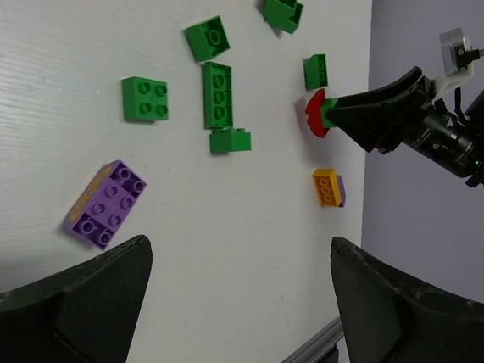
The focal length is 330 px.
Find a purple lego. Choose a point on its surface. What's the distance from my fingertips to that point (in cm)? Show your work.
Where the fingertips would meet: at (239, 244), depth: about 14.9 cm
Purple lego: at (108, 199), depth: about 24.8 cm
Ahead = object depth - fingertip depth = 24.8 - 14.9 = 9.9 cm
Right of the fingertips: about -10.2 cm
Down from the fingertips: about -2.2 cm
Straight-line distance = sqrt(ahead^2 + right^2 + down^2) = sqrt(9.9^2 + (-10.2)^2 + (-2.2)^2) = 14.4 cm
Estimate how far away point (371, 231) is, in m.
0.797
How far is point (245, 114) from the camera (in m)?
0.396
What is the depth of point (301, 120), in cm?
49.9
